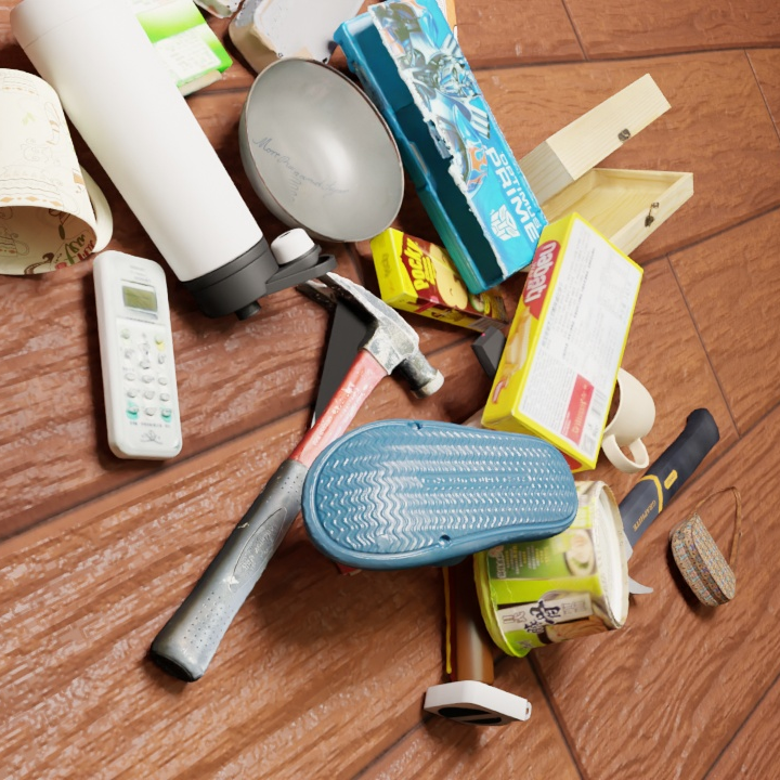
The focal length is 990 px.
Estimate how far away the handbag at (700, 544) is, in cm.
110.9
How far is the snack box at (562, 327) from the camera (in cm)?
81.4
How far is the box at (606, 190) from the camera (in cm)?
99.5
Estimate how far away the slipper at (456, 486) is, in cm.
68.2
